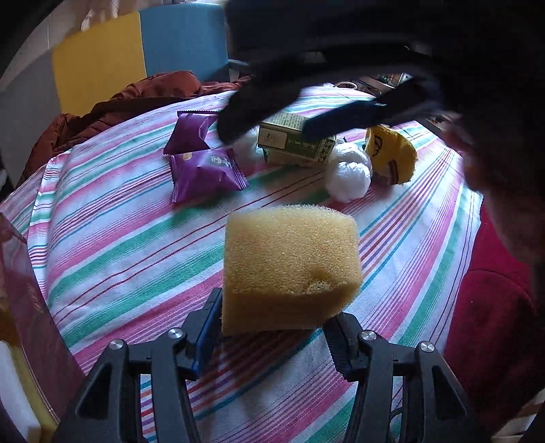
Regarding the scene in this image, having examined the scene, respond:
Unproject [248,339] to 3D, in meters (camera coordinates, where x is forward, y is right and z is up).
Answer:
(0.110, -0.013, -0.057)

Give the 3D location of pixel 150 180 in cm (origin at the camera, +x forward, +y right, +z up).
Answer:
(17.9, -12.1, 5.8)

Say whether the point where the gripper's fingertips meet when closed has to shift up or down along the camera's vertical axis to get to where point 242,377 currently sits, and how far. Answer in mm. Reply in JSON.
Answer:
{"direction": "down", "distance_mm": 41}

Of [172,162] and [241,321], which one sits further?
[172,162]

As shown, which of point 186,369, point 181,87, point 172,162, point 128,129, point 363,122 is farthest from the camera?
point 181,87

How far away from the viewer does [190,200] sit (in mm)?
167

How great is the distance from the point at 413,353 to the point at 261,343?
0.081 m

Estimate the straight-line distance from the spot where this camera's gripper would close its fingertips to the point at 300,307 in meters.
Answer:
0.056

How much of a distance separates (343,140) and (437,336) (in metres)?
0.227

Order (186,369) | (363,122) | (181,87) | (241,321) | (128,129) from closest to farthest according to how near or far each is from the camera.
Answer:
1. (186,369)
2. (241,321)
3. (363,122)
4. (128,129)
5. (181,87)

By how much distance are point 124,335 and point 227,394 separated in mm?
73

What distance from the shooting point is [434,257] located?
15.9cm

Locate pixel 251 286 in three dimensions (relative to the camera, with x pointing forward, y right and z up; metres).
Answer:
(0.069, -0.006, -0.016)

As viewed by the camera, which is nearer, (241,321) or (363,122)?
(241,321)

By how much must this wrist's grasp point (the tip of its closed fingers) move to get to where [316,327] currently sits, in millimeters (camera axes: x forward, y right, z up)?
(-28, 24, -12)

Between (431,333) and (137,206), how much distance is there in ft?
0.879

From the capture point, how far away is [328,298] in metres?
0.073

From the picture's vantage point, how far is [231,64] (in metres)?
0.684

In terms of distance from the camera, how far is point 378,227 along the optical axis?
0.173 meters

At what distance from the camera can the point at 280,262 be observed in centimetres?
7.3

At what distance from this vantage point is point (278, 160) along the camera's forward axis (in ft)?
0.665

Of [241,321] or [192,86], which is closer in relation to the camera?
[241,321]

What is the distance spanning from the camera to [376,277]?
14.2cm

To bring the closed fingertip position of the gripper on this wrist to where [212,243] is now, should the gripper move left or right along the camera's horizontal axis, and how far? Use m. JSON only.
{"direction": "left", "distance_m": 0.041}

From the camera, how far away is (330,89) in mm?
460

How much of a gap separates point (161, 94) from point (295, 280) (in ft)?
1.681

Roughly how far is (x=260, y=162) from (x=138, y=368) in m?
0.204
